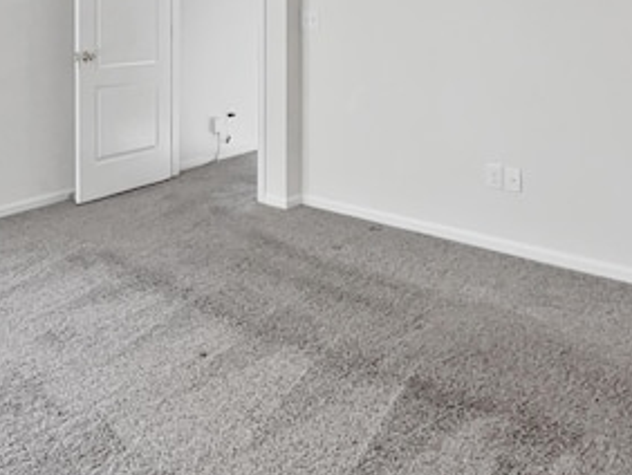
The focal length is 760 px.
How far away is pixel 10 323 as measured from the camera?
115 inches

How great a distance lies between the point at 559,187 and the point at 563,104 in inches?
15.8

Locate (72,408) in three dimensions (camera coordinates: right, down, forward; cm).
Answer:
(-77, 54, 234)

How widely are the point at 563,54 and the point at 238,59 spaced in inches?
126

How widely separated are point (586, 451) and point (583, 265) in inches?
67.5

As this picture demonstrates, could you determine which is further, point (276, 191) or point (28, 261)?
point (276, 191)

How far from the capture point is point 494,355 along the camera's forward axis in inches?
116

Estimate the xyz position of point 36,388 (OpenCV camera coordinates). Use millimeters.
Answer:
(-925, 502, 2443)

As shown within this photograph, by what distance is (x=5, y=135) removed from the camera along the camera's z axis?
4.31 m

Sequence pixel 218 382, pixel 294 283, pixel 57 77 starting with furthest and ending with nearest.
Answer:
pixel 57 77, pixel 294 283, pixel 218 382

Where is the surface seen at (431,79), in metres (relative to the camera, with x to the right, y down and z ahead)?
(0.60, -0.86, 4.23)

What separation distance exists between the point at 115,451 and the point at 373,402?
0.84m

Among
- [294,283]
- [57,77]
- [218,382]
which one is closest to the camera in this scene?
[218,382]

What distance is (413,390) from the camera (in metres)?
2.63

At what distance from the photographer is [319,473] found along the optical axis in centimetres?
213

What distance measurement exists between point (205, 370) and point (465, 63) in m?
2.30

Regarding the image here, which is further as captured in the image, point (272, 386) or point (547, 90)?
point (547, 90)

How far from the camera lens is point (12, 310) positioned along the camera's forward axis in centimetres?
305

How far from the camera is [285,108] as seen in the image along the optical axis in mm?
4649

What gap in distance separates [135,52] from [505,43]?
2.33m

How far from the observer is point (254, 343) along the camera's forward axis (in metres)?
2.89

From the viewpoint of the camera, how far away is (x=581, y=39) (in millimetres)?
3719
